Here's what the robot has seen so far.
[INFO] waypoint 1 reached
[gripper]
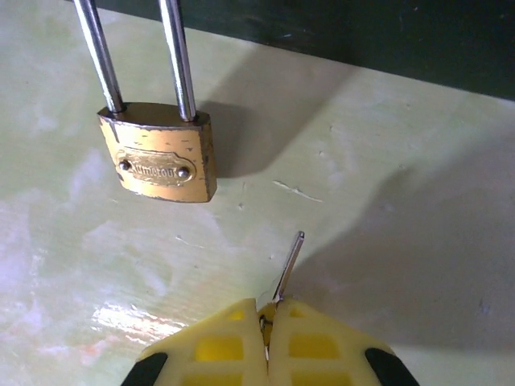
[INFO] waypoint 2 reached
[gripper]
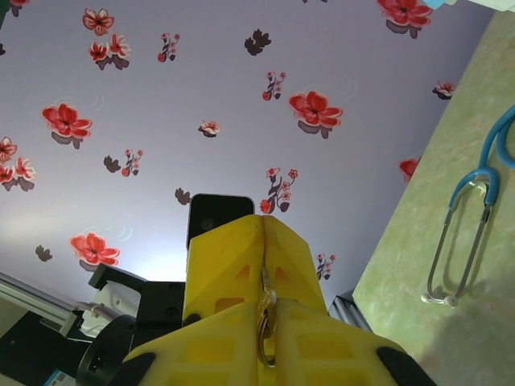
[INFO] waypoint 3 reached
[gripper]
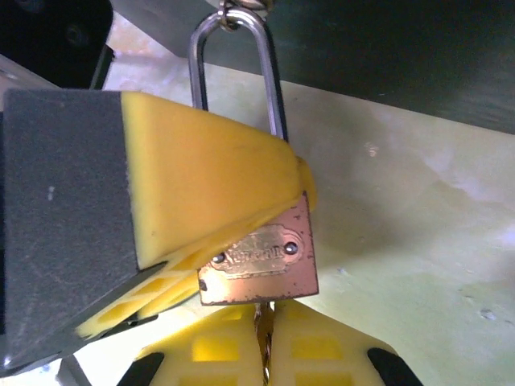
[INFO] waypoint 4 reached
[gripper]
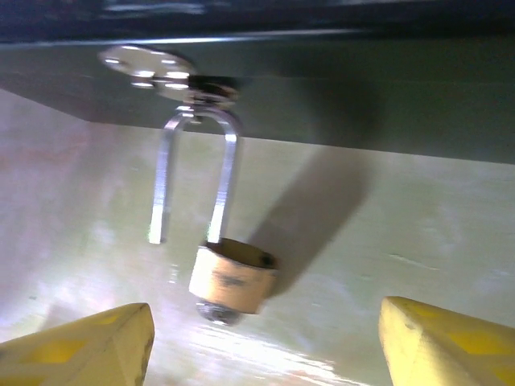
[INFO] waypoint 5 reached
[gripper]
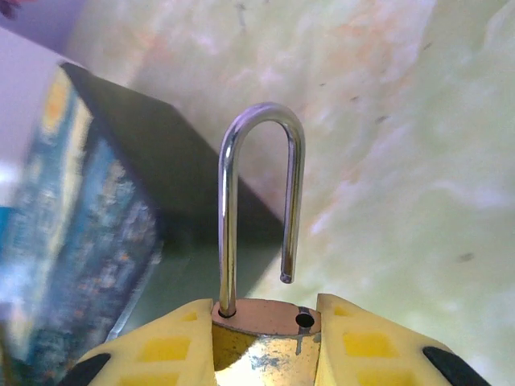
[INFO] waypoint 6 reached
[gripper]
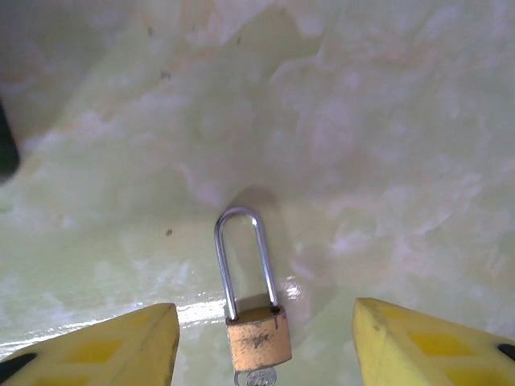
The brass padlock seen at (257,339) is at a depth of fifteen centimetres.
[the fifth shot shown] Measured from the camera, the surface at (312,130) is eighteen centimetres away.
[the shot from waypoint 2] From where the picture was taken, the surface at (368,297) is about fifty-five centimetres away.
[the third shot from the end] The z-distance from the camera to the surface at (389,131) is ten centimetres.
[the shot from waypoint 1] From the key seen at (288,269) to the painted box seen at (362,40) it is seven centimetres.
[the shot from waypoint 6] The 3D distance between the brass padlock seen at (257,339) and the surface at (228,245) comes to five centimetres.
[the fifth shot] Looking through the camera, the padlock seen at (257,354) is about seven centimetres away.
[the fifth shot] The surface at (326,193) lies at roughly seventeen centimetres from the camera.
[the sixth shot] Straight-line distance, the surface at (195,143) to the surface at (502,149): seventeen centimetres.
